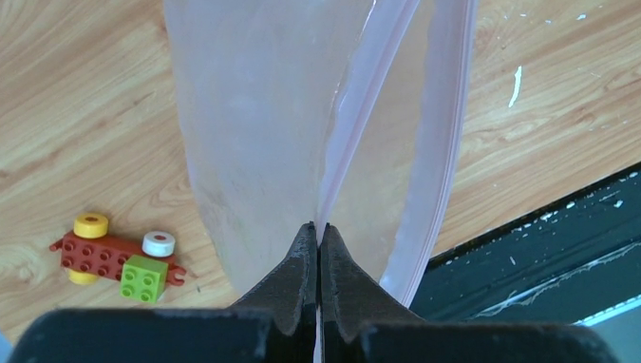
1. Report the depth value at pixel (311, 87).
The camera is 34.7 centimeters from pixel (311, 87).
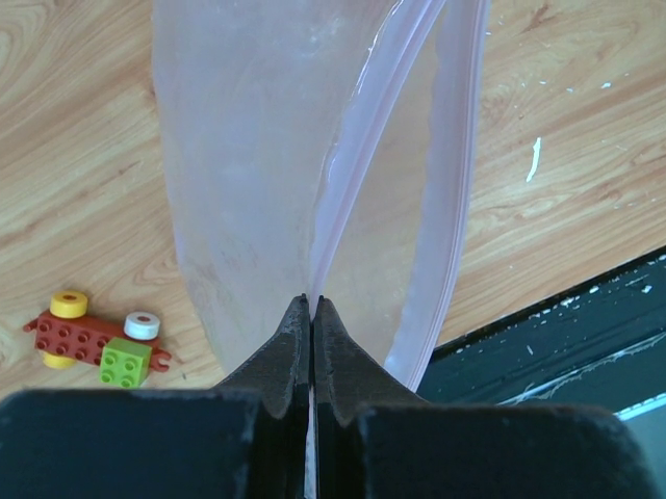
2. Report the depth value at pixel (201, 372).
The camera is 39.3 centimeters from pixel (201, 372).
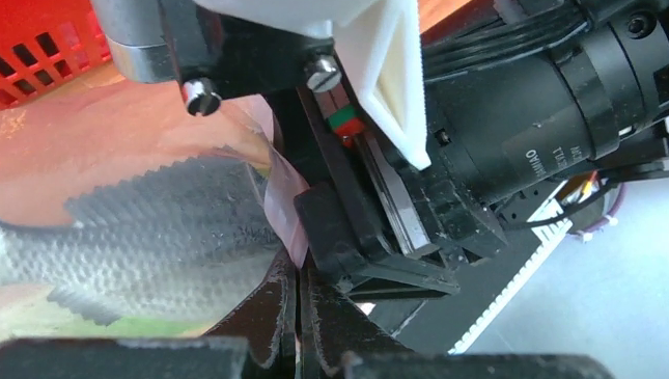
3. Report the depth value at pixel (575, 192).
The camera is 52.8 centimeters from pixel (575, 192).
